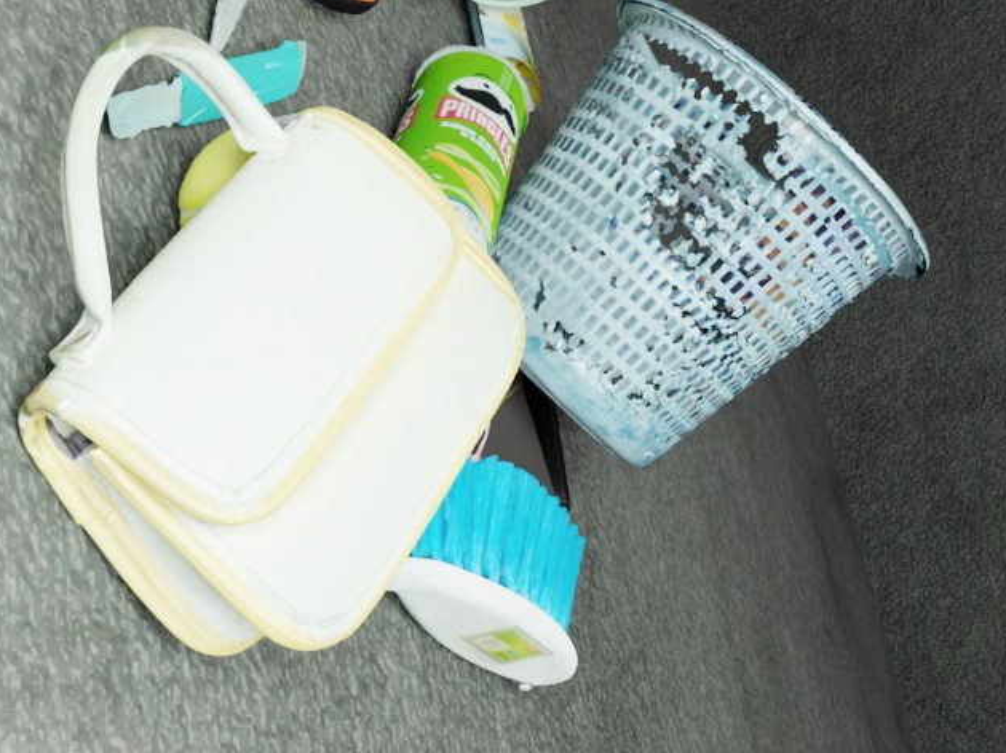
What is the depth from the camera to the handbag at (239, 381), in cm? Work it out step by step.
Opposite edges: (390, 139), (124, 583)
True span across the line of sight ≈ 16.6 cm
Span in the image = sqrt((390 - 124)^2 + (583 - 139)^2) = 518 px
Focal length ≈ 1470 px
Distance = focal length * true span / span in the image = 1470 * 16.6 / 518 = 47.1 cm
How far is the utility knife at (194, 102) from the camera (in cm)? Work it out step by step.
Opposite edges: (106, 122), (306, 61)
True span across the line of sight ≈ 8.7 cm
Span in the image = sqrt((306 - 106)^2 + (122 - 61)^2) = 209 px
Distance = focal length * true span / span in the image = 1470 * 8.7 / 209 = 61.2 cm
